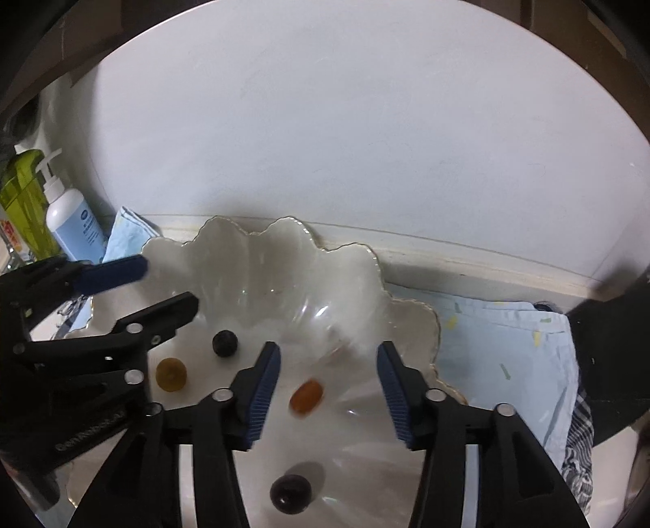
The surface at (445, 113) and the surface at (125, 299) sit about 0.277 m from each other.
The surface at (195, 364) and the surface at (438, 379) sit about 0.179 m from each other.
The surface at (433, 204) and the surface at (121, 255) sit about 0.325 m from each other.
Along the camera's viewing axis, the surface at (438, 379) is 0.123 m out.
